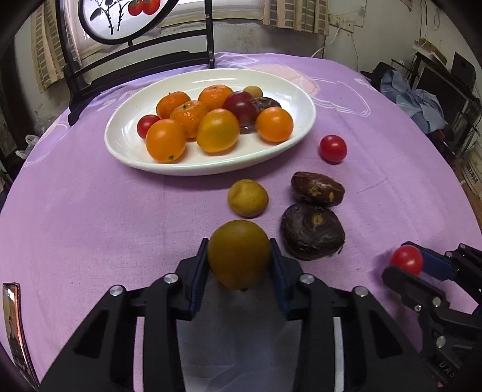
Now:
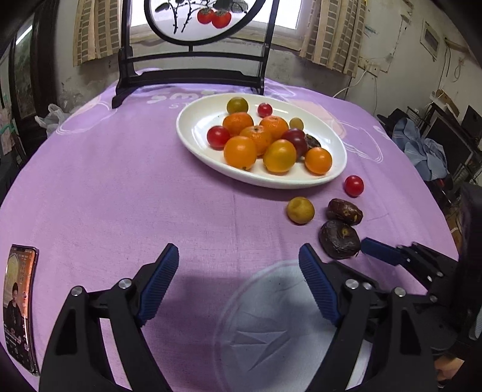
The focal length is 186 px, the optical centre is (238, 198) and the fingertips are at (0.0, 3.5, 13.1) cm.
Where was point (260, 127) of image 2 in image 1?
[192, 103]
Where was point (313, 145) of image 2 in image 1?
[266, 107]
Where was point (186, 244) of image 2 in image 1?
[114, 263]
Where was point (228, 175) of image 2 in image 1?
[153, 171]
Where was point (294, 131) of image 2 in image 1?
[236, 94]
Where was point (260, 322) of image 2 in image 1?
[200, 355]
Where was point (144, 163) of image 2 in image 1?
[85, 176]
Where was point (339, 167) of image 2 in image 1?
[303, 127]
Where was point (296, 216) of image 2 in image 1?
[238, 208]
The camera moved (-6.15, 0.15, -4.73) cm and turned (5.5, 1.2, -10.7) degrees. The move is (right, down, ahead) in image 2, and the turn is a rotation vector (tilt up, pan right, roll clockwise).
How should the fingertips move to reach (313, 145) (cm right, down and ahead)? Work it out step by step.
Match in image 1: (266, 107)
Lens distortion: too large to triangulate
Estimated depth ≈ 24.4 cm
Right of the camera ≈ 10.9 cm
Down from the camera ≈ -7.6 cm
Offset = (right, down, depth) - fingertips = (10.9, -7.6, 24.4) - (0.0, 3.5, 13.1) = (10.9, -11.1, 11.3) cm
If I closed now, would that point be between the fingertips? no
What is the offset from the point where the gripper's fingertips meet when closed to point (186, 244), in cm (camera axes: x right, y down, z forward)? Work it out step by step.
Match in image 1: (114, 263)
Lens distortion: too large to triangulate
Estimated depth ≈ 15.6 cm
Right of the camera ≈ -4.5 cm
Down from the camera ≈ 4.0 cm
Offset = (right, down, depth) - fingertips = (-4.5, 4.0, 15.6) - (0.0, 3.5, 13.1) = (-4.5, 0.5, 2.5) cm
If I closed now, would that point be between the fingertips? no
